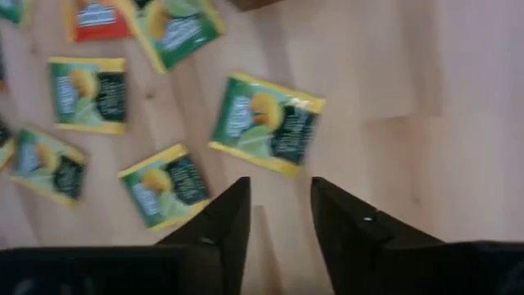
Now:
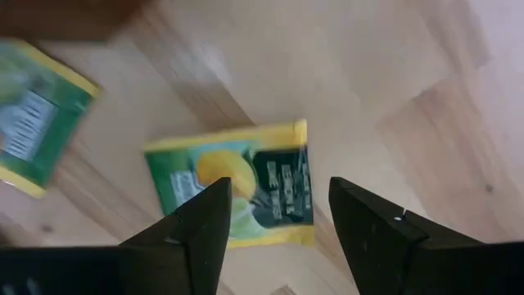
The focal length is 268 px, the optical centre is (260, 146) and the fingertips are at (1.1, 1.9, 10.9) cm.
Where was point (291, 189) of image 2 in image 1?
[298, 136]
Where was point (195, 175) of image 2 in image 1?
[250, 102]
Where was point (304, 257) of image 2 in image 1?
[287, 189]
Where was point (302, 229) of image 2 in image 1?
[291, 167]
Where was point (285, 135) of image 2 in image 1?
[307, 103]
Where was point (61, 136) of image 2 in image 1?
[192, 47]
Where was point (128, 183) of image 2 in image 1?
[211, 89]
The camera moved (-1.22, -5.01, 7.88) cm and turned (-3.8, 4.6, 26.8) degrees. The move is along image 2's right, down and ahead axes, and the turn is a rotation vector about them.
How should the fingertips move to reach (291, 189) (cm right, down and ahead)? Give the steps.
In image 1: (298, 136)
Lens distortion: small
Corrected for the turn = (298, 136) rotated by (3.8, -4.6, -26.8) degrees = (265, 108)
Disparity in y = 108 - 189 = -81 px
Pixels from centre = 108 - 146 = -38 px
Depth = (focal length * move down - pixels from centre * move ahead) / disparity = (268 * (-5.01) - (-38) * 7.88) / (-81) = (-1342.68 - (-299.44)) / (-81) = -1043.24 / (-81) = 12.9 cm
Right of the camera = (x - centre x) * depth / focal length = (291 - 260) * 12.9 / 268 = 1.5 cm
Down from the camera = (y - centre y) * depth / focal length = (189 - 146) * 12.9 / 268 = 2.1 cm
Offset = (right, down, depth) - fingertips = (1.5, 2.1, 12.9) - (1.1, 1.9, 10.9) = (0.4, 0.2, 2.0) cm
Between the fingers? no
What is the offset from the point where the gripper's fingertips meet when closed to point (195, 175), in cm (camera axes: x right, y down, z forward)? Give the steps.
In image 1: (250, 102)
Lens distortion: small
Corrected for the turn = (250, 102) rotated by (3.8, -4.6, -26.8) degrees = (205, 98)
Disparity in y = 98 - 175 = -77 px
Pixels from centre = 98 - 146 = -48 px
Depth = (focal length * move down - pixels from centre * move ahead) / disparity = (268 * (-5.01) - (-48) * 7.88) / (-77) = (-1342.68 - (-378.24)) / (-77) = -964.44 / (-77) = 12.5 cm
Right of the camera = (x - centre x) * depth / focal length = (195 - 260) * 12.5 / 268 = -3.0 cm
Down from the camera = (y - centre y) * depth / focal length = (175 - 146) * 12.5 / 268 = 1.4 cm
Offset = (right, down, depth) - fingertips = (-3.0, 1.4, 12.5) - (1.1, 1.9, 10.9) = (-4.1, -0.5, 1.6) cm
Between the fingers? no
